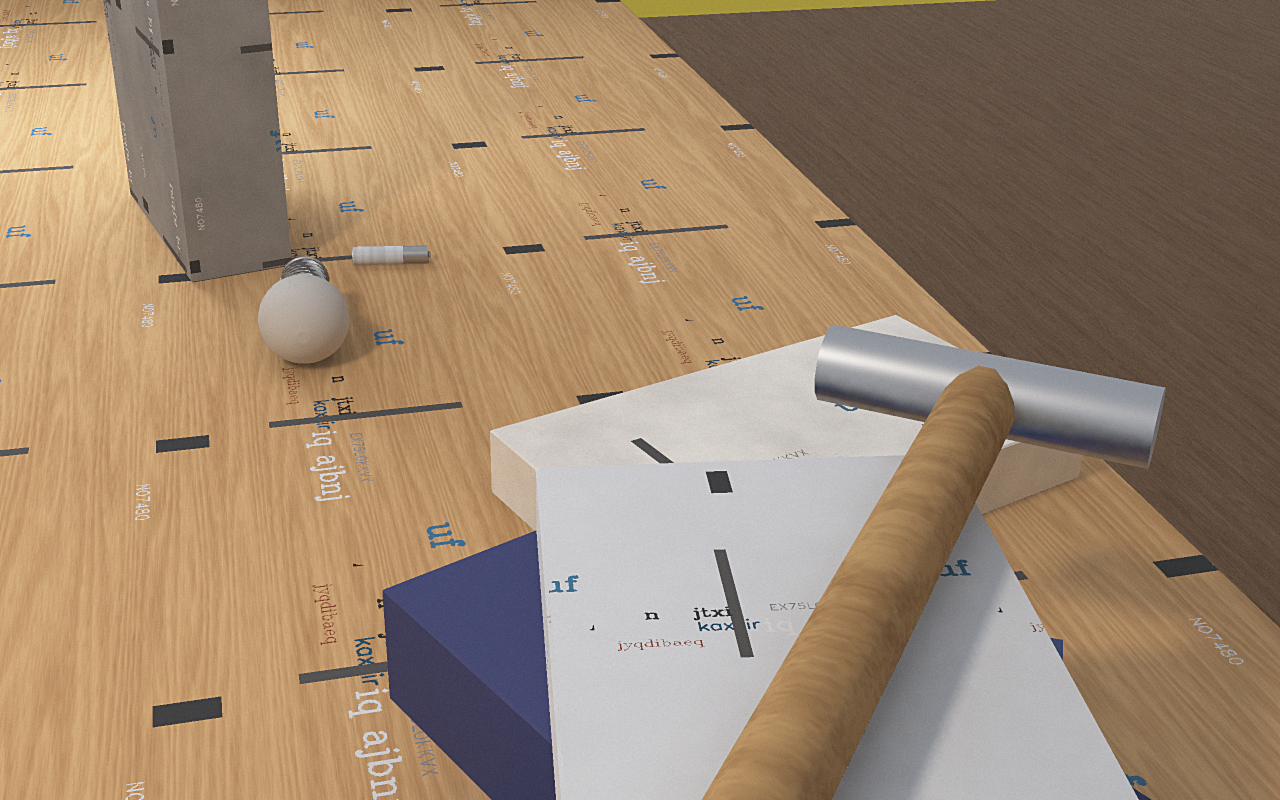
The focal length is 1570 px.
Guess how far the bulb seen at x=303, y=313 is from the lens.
approx. 782 mm
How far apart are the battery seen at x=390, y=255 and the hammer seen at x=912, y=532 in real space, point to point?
approx. 558 mm
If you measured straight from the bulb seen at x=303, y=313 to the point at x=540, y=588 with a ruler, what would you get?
approx. 343 mm
